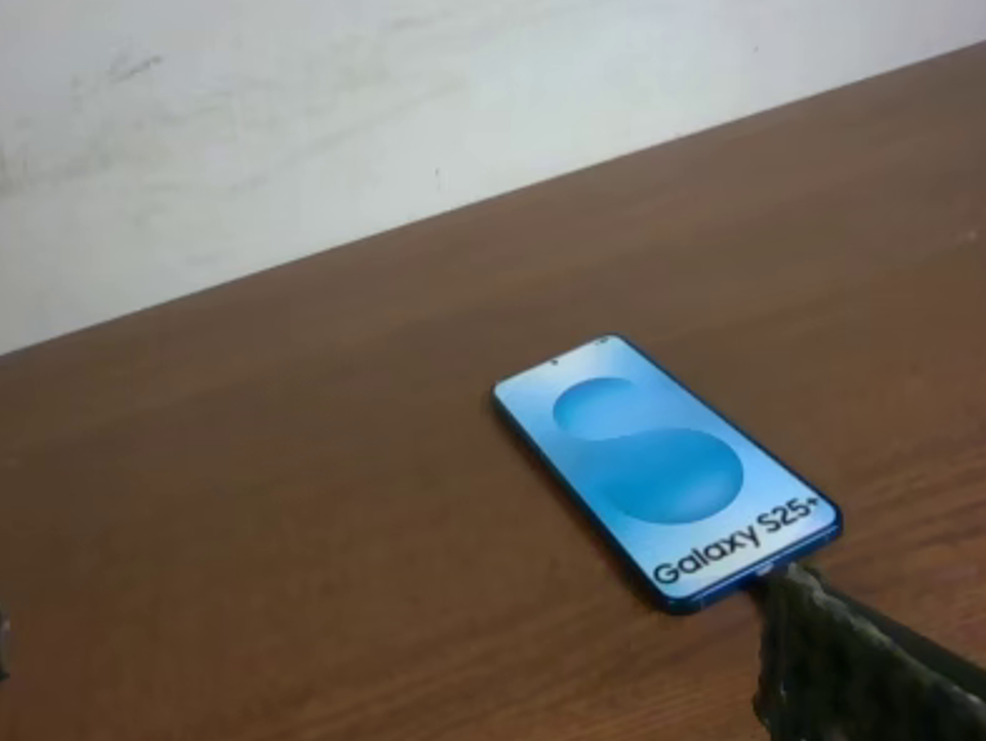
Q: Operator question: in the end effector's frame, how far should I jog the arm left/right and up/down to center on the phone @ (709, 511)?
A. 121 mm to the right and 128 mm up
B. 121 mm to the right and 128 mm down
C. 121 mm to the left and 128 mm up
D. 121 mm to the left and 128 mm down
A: B
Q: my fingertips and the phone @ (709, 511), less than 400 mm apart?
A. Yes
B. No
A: A
